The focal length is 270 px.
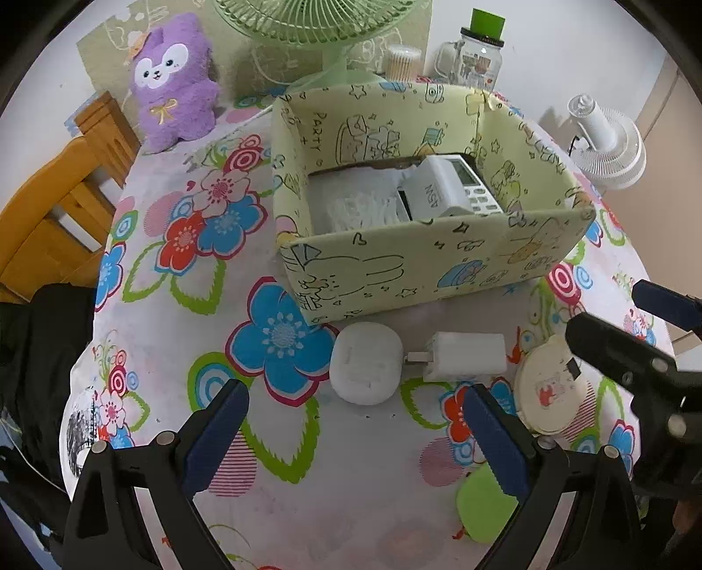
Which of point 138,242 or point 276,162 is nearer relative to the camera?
point 276,162

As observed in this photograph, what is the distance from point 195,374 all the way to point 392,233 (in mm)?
174

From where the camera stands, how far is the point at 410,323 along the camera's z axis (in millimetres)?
191

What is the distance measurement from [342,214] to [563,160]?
1.318 feet

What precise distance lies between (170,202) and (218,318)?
17.5 centimetres

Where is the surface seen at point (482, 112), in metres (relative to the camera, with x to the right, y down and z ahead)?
(0.121, -0.183, 0.183)

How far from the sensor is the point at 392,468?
6.08 inches

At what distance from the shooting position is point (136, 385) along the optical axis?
0.169 metres

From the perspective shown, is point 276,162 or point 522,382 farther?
point 522,382

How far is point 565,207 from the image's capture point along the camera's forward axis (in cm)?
13.8

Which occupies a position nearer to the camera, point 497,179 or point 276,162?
point 276,162

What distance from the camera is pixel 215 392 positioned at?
6.75 inches

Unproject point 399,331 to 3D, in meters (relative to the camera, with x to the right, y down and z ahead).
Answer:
(0.033, 0.018, 0.189)

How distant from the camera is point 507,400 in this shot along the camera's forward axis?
17.0 cm

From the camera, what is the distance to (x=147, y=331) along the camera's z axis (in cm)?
18.7

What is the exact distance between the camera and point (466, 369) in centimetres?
14.3

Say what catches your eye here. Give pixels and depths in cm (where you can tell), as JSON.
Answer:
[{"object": "cream bear-shaped disc", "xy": [549, 390], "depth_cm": 16.2}, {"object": "pale yellow patterned box", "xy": [421, 268], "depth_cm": 13.2}, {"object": "white rounded case", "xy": [367, 368], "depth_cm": 16.2}, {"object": "white plug adapter", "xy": [465, 356], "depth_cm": 14.6}, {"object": "green oval case", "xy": [483, 504], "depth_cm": 13.5}, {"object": "wooden chair", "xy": [45, 186]}]

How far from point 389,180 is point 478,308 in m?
0.142
